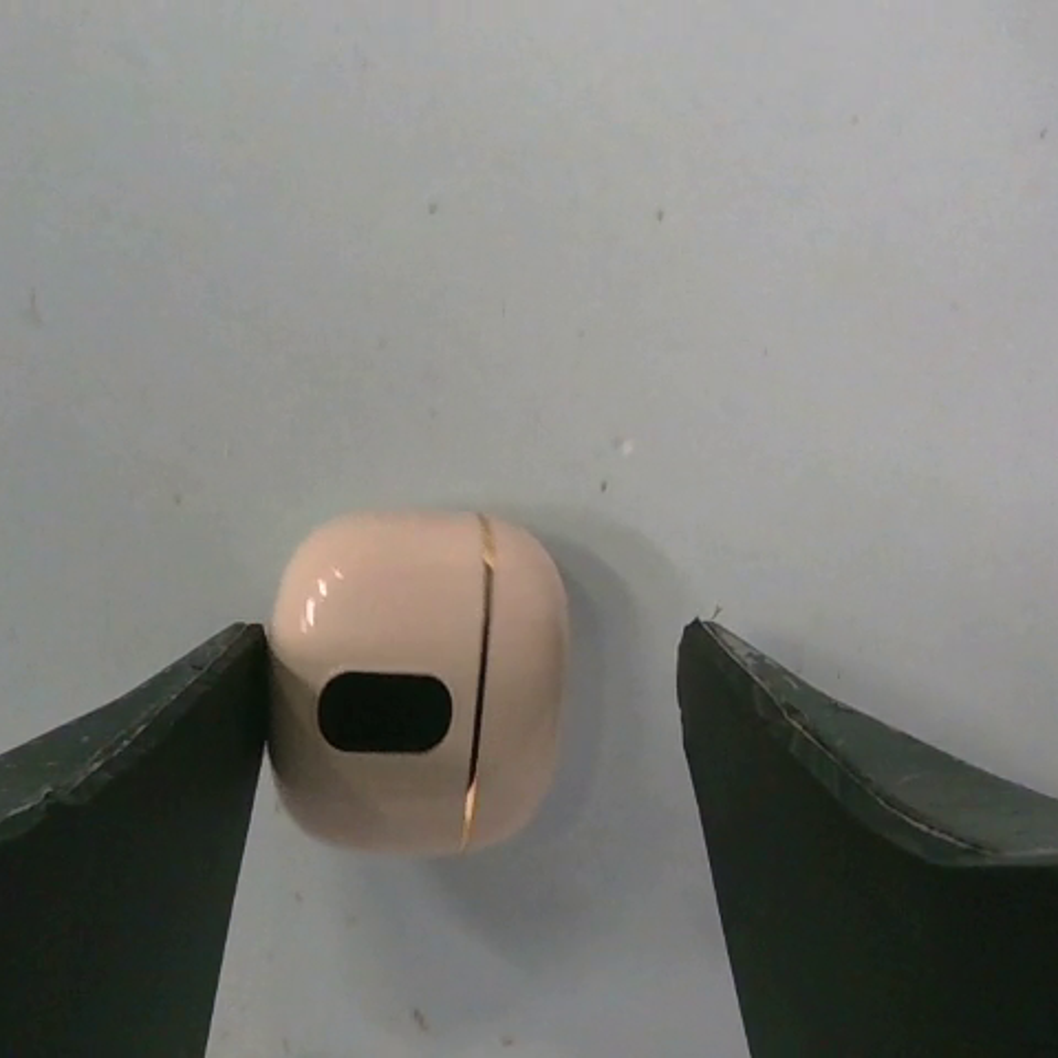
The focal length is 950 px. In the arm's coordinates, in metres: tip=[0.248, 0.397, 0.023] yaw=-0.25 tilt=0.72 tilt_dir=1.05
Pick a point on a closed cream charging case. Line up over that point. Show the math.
Closed cream charging case: pixel (417, 679)
Going straight down, the gripper lands at: (472, 641)
Offset right in the picture: about -0.012 m
Offset up in the picture: about 0.001 m
Picture right, in the arm's axes = (cos(yaw), sin(yaw)) = (cos(-0.25), sin(-0.25)) = (0.969, -0.247)
Picture up, in the arm's axes = (-sin(yaw), cos(yaw)) = (0.247, 0.969)
Move = offset right * picture right + offset up * picture up = -0.012 * (0.969, -0.247) + 0.001 * (0.247, 0.969) = (-0.011, 0.004) m
Goal = tip + move = (0.248, 0.397) + (-0.011, 0.004) = (0.237, 0.401) m
Distance to move = sqrt((-0.011)^2 + 0.004^2) = 0.012 m
Lined up already (within 0.02 m)? 0.012 < 0.02, so yes
